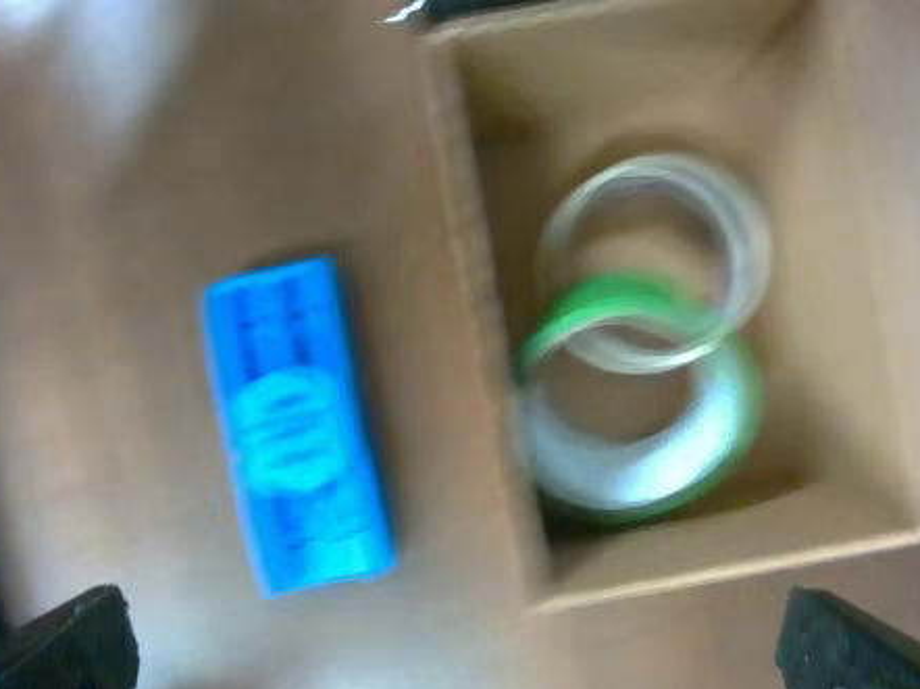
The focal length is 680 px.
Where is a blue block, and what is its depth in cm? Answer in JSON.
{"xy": [273, 315], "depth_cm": 30.0}
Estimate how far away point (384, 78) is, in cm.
32.2
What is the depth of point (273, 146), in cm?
32.3
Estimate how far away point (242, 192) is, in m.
0.323
